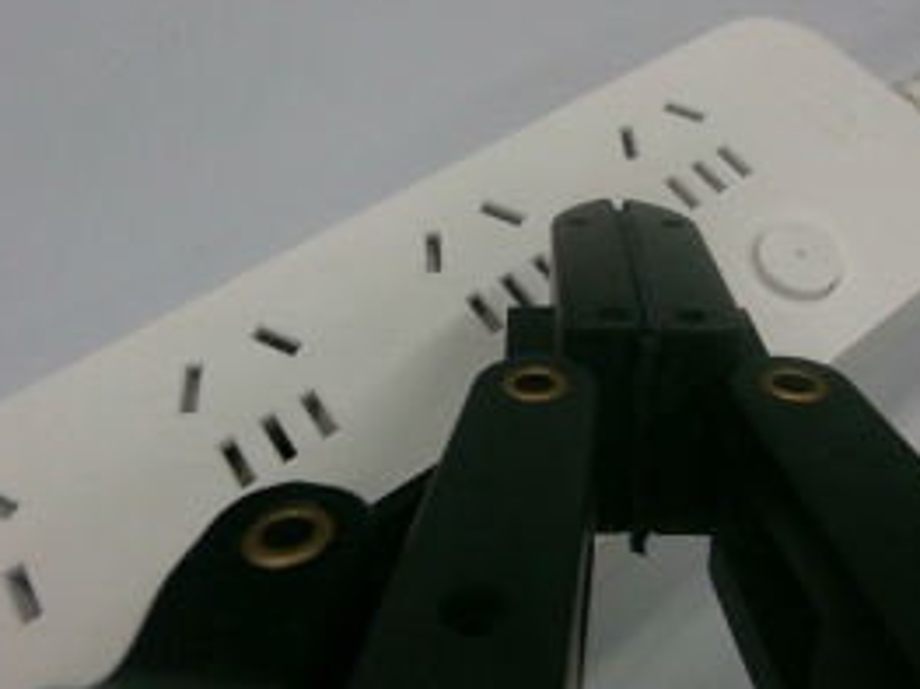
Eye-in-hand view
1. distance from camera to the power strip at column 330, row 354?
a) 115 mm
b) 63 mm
a
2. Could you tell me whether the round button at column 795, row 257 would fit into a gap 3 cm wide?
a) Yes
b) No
a
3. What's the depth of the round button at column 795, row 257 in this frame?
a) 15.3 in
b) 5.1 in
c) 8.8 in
b
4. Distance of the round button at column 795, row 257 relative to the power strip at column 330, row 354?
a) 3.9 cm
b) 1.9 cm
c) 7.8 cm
c
